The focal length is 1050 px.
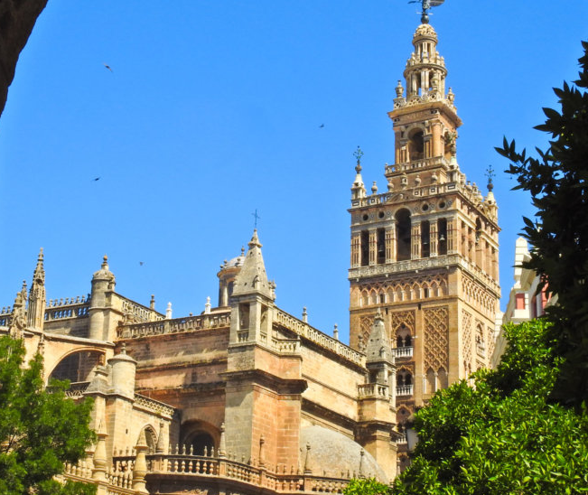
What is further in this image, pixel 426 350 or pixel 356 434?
pixel 426 350

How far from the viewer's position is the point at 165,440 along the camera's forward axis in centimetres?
3998

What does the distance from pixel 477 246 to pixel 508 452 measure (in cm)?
6194

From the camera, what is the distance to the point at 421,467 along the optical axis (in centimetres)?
2017

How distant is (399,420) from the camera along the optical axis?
70.4m

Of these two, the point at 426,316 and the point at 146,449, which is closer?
the point at 146,449

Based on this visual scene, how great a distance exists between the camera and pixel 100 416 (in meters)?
34.6

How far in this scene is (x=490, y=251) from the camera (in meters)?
78.4

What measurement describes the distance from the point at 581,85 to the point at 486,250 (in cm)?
7041

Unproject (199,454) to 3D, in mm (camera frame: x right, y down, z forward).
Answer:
(-3689, 8066, 41089)

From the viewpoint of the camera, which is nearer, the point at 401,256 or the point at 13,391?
the point at 13,391

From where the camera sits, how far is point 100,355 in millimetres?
43910

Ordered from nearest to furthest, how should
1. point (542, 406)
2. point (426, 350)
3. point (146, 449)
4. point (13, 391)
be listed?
point (542, 406), point (13, 391), point (146, 449), point (426, 350)

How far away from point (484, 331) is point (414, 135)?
51.4 ft

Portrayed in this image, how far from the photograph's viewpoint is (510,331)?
2023 centimetres

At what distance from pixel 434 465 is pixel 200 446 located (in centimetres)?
2255

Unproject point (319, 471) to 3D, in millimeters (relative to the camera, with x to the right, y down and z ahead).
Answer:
(940, 8301, 39146)

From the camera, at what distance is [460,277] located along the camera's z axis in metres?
71.7

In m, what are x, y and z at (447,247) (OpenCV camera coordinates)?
(10.60, 0.03, 72.54)

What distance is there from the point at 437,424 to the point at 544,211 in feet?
42.0

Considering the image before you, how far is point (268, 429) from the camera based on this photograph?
3941 centimetres

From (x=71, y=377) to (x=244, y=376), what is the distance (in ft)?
34.6

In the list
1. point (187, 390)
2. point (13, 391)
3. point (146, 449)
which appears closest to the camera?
point (13, 391)
